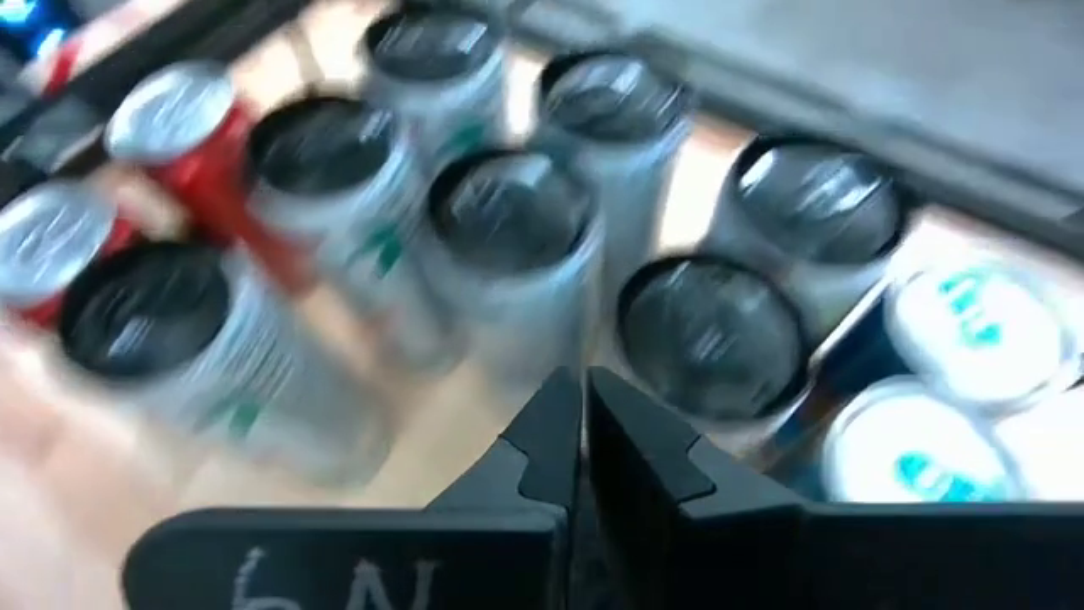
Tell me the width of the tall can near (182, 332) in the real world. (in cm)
Approximately 5.6cm.
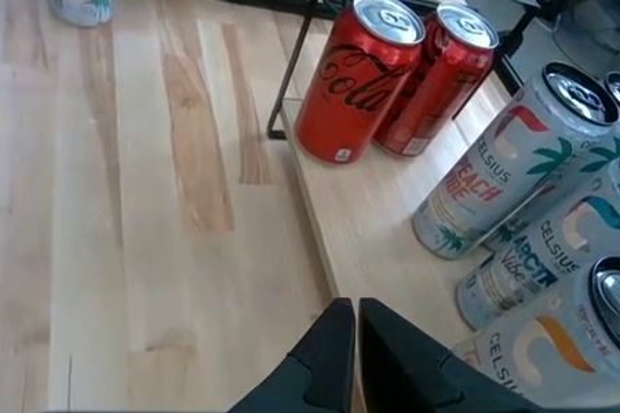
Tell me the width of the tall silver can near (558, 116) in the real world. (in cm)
Approximately 4.9cm.
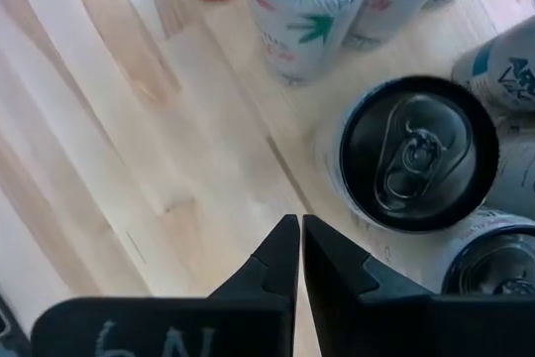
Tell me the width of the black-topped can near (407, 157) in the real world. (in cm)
Approximately 5.6cm.
